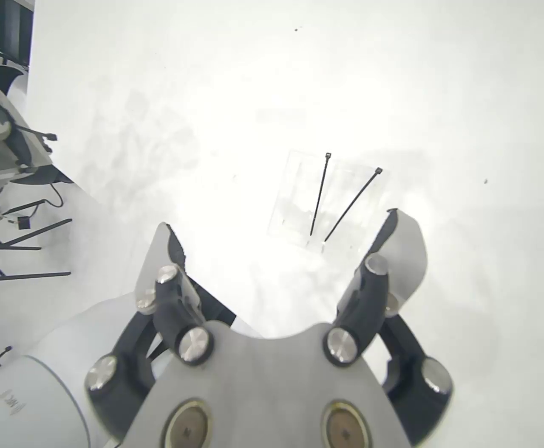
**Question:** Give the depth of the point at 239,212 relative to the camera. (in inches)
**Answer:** approx. 10.3 inches

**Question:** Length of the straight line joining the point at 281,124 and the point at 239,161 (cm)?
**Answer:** approx. 7.1 centimetres

